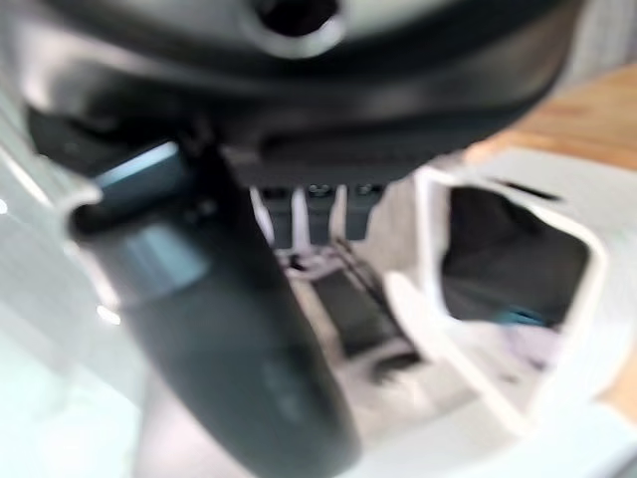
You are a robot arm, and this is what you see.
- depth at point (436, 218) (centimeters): 50
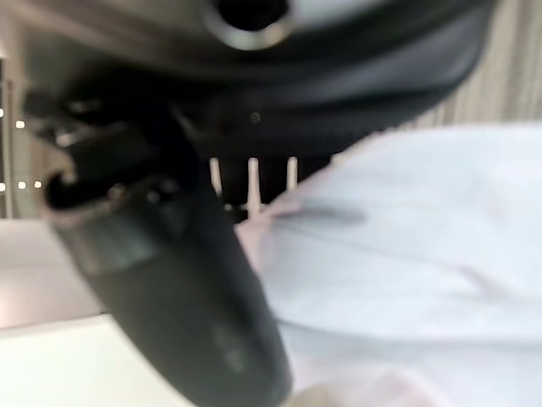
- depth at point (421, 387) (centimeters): 9
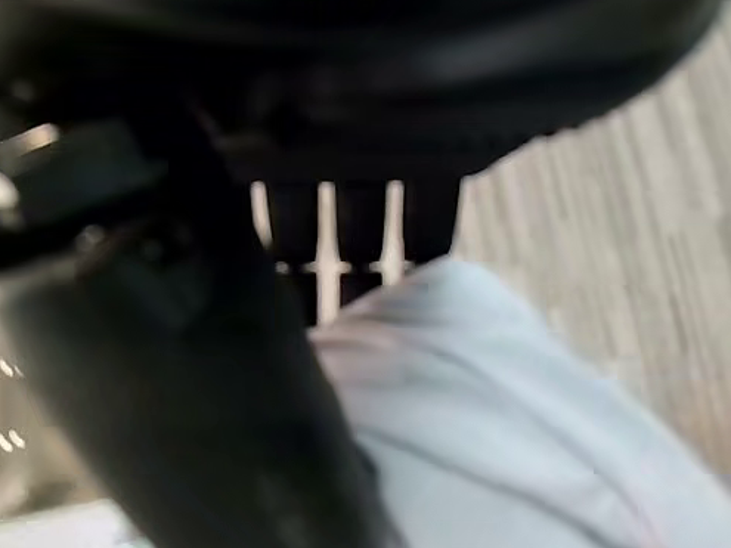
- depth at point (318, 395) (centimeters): 7
